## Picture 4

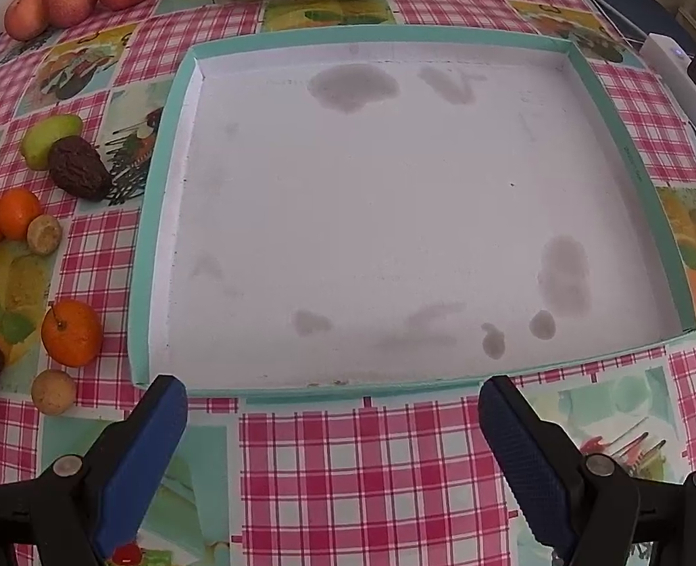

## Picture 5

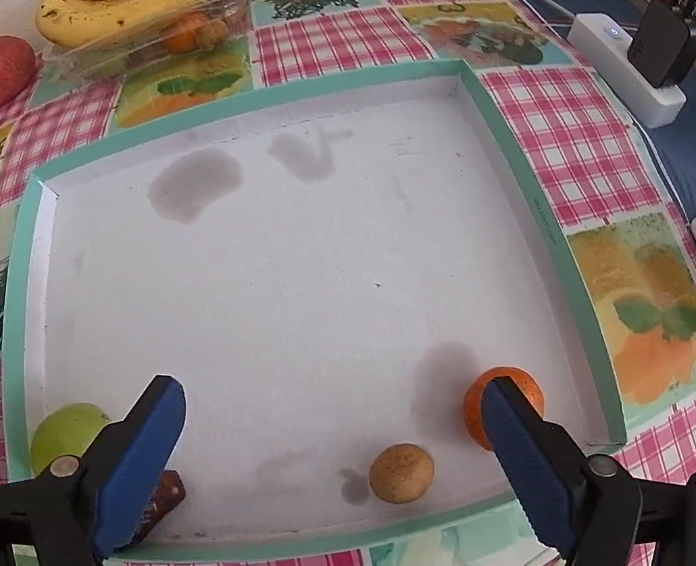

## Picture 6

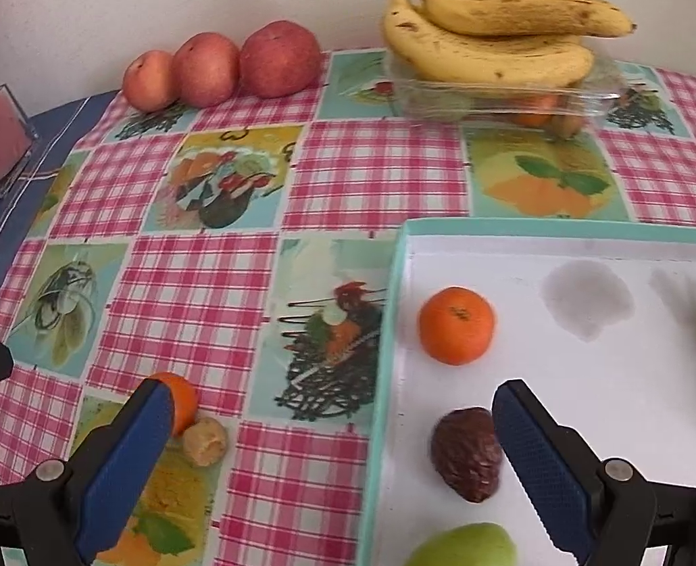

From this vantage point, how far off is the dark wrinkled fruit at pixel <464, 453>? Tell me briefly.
6.3 in from the camera.

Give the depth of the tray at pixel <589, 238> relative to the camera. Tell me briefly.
Estimated at 8.4 in.

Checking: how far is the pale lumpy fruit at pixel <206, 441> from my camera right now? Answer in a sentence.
It's about 7.5 in away.

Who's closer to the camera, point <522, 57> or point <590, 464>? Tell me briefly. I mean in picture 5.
Point <590, 464>, it seems.

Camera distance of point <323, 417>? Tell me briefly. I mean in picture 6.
About 8.3 in.

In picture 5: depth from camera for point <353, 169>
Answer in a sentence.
Point <353, 169> sits about 8.9 in away.

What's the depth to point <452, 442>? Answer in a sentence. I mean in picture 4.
I'd say 7.1 in.

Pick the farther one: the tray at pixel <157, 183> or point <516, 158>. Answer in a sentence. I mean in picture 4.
I'd go with point <516, 158>.

